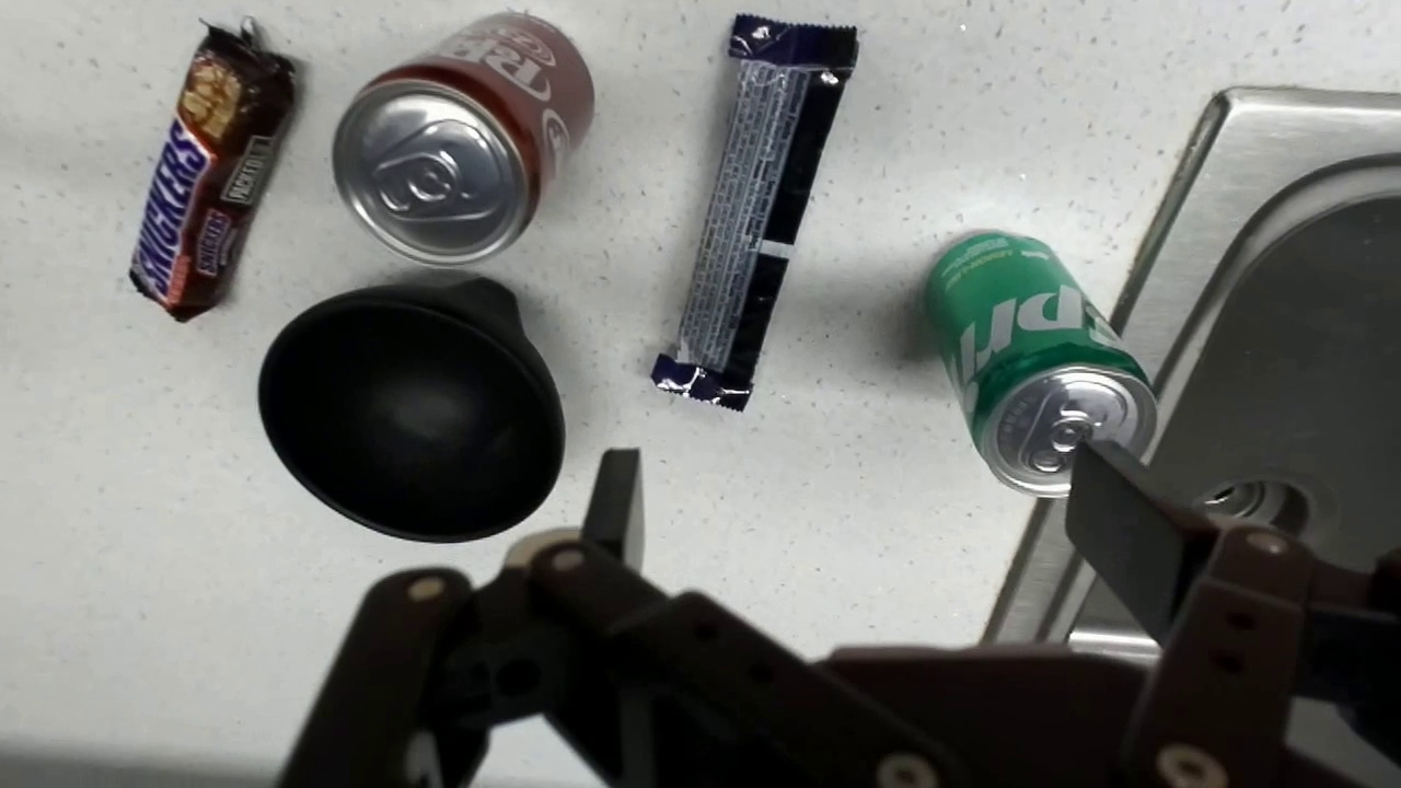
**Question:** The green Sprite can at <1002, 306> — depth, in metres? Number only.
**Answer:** 0.277

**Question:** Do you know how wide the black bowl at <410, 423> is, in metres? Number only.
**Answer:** 0.120

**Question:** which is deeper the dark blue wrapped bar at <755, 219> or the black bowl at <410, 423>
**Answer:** black bowl

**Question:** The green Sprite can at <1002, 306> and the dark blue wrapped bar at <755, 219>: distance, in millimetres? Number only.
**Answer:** 97

